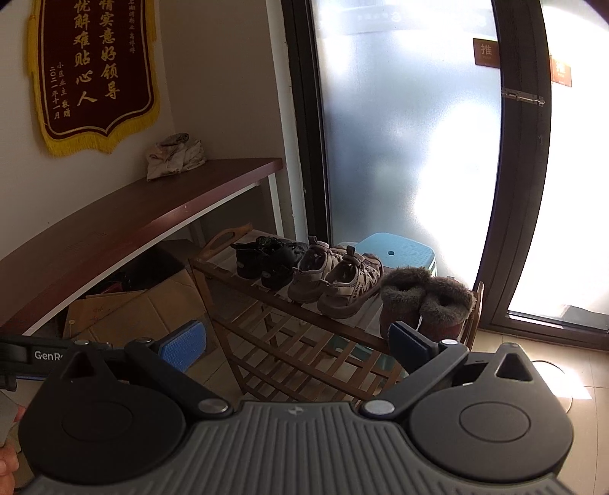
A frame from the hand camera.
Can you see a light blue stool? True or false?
True.
